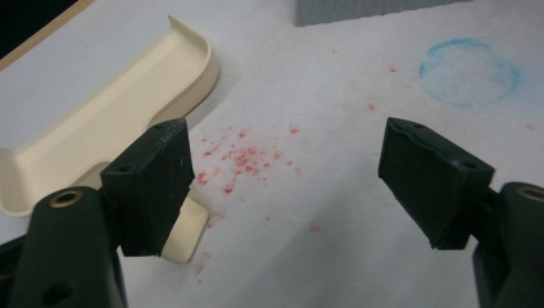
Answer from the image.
[request] Farther one, the point at (154, 168) or the dustpan at pixel (109, 121)? Reply in plain English.
[reply] It would be the dustpan at pixel (109, 121).
[request] Which sits in front relative to the camera, the point at (282, 162) or the point at (415, 204)? Reply in plain English.
[reply] It's the point at (415, 204).
[request] Would the point at (110, 28) be more than 10 cm from the camera in this shot?
[reply] Yes.
